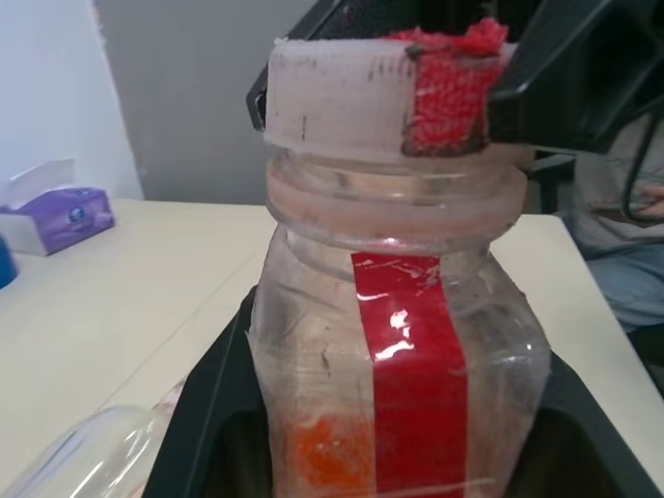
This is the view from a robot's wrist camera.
In this picture, how far from the camera is the spot at 211,387 in centimeters?
6.1cm
Given the spot at 118,113 and the orange drink at pixel 327,457, return the one farther from the camera.
the spot at 118,113
quick q: the spot at 21,437 farther from cam than the spot at 135,86?
no
Compared with the spot at 192,339, is the spot at 97,197 closer to the camera?
no
